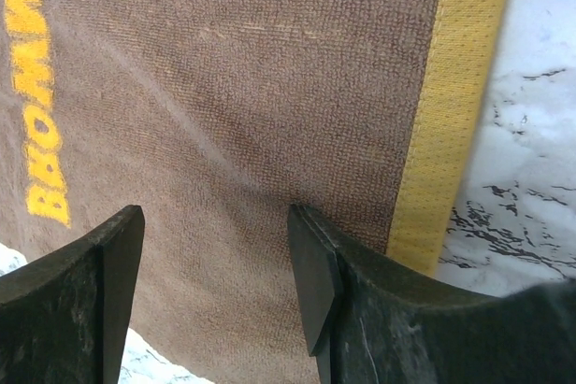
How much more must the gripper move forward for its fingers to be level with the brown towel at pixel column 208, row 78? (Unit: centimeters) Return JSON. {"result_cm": 4.4}
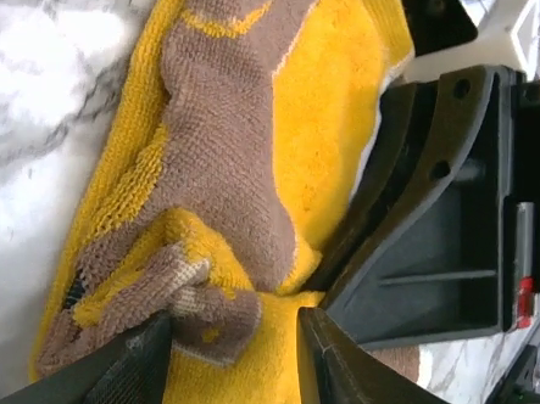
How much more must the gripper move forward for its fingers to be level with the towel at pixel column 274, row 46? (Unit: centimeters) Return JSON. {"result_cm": 7.5}
